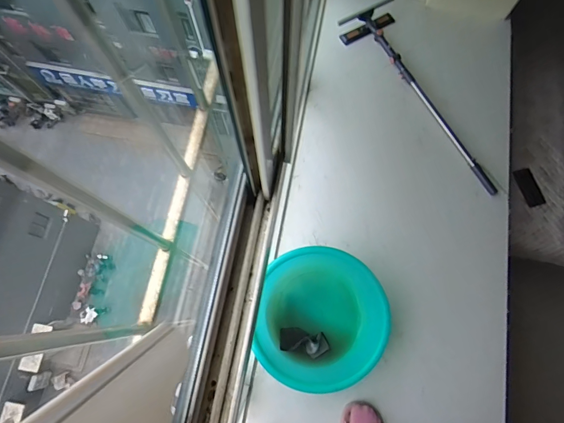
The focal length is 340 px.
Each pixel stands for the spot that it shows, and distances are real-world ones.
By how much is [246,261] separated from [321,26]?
1.008 m

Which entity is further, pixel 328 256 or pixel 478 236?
pixel 478 236

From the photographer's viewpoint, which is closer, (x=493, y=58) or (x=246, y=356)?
(x=246, y=356)

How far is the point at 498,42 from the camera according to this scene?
1.114 m

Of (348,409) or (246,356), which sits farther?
(348,409)

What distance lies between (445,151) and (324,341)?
0.744 m

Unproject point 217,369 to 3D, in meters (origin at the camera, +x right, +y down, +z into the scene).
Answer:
(-0.109, 0.267, 0.579)

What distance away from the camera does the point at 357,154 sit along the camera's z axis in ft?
4.081

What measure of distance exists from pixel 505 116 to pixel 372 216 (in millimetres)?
527

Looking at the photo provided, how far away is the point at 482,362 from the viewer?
1.000 metres

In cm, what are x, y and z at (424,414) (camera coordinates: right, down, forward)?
(43.1, 61.4, 102.1)

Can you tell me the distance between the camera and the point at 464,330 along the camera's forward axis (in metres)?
1.055

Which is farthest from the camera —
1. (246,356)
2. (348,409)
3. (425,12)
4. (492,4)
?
(425,12)

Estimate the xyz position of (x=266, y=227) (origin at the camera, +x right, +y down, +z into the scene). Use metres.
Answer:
(-0.029, 0.031, 0.637)

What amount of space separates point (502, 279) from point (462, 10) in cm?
90.0

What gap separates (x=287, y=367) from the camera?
0.948 meters

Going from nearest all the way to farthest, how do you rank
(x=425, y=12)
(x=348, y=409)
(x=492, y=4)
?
(x=348, y=409) → (x=492, y=4) → (x=425, y=12)

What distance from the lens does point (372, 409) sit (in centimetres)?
94.7

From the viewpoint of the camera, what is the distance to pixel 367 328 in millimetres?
941

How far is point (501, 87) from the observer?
3.620 ft

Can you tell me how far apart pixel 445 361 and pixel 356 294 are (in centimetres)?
38.5

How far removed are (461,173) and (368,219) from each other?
0.353m

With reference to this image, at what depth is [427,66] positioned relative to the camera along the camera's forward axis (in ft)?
4.333
